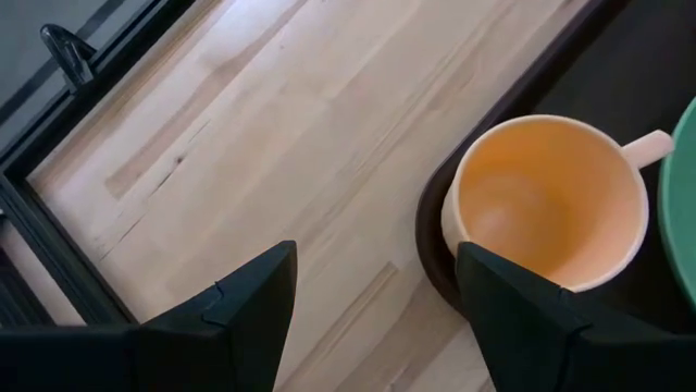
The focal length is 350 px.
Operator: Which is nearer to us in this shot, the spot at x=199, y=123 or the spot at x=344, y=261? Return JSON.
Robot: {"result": "spot at x=344, y=261"}
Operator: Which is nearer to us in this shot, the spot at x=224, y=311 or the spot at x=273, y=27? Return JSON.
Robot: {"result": "spot at x=224, y=311"}
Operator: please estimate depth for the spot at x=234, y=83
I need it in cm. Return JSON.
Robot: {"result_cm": 31.5}
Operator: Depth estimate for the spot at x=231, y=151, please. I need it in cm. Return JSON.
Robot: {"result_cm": 30.1}
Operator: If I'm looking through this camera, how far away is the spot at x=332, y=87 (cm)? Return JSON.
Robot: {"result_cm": 29.9}
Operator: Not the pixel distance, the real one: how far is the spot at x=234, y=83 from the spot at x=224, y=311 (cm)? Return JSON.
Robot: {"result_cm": 29.2}
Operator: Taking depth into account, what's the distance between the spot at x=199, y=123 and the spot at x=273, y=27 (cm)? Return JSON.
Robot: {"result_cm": 11.0}
